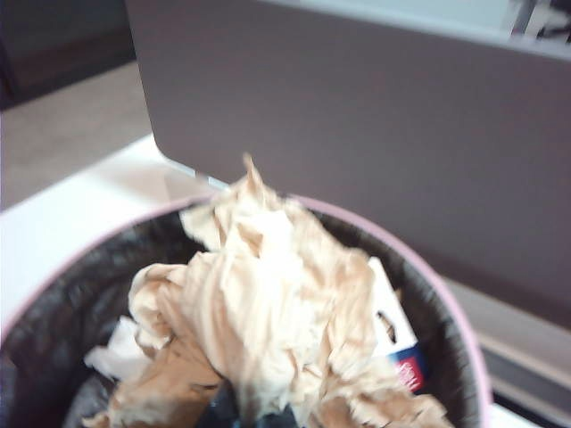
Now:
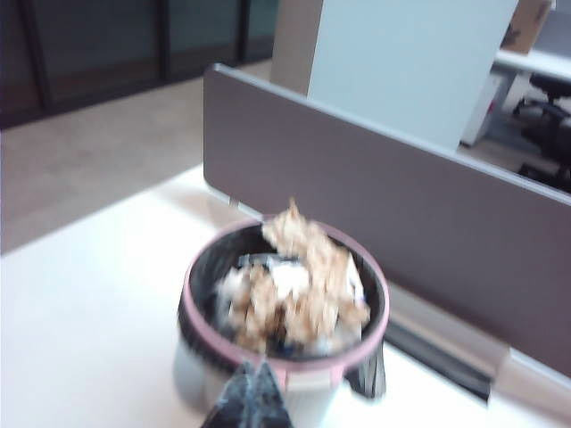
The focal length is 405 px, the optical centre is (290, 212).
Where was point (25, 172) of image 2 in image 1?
out of view
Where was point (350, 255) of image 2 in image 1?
[375, 257]
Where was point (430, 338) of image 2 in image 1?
[509, 355]
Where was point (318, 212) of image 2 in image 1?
[315, 176]
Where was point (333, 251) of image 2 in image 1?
[337, 254]
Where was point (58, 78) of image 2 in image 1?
[23, 60]
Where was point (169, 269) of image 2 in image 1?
hidden
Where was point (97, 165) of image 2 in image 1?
[73, 151]
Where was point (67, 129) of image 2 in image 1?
[39, 115]
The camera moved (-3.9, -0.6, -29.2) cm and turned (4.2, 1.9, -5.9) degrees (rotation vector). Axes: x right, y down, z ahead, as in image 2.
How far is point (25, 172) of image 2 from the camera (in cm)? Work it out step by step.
In image 1: out of view, so can't triangulate
Depth by eye: about 231.1 cm
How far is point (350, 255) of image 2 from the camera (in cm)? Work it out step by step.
In image 1: (375, 257)
Lens distortion: small
Corrected for the turn = (375, 257) rotated by (-4.2, -1.9, 5.9) degrees = (355, 295)
Parallax in y = 295 - 255 = 40 px
Pixels from centre = 295 - 212 = 83 px
Depth = (focal length * move down - pixels from centre * move ahead) / parallax = (405 * (-0.6) - 83 * (-29.2)) / 40 = (-243 - (-2423.6)) / 40 = 2180.6 / 40 = 54.5 cm
